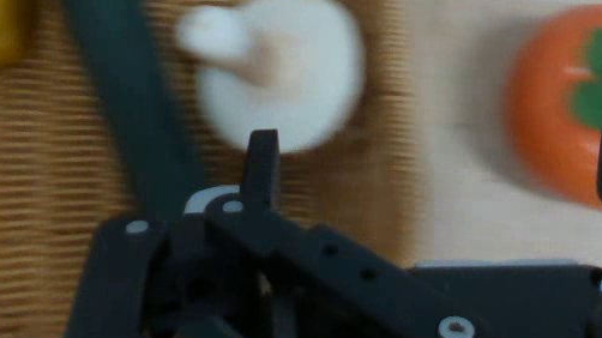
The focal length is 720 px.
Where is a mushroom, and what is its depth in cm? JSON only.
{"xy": [283, 67], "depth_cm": 31.2}
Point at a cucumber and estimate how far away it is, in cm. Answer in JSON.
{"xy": [103, 42], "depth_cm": 31.8}
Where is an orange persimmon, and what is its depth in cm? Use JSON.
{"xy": [594, 98], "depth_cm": 28.8}
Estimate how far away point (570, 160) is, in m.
0.283
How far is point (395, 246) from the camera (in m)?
0.277
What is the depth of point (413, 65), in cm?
36.1
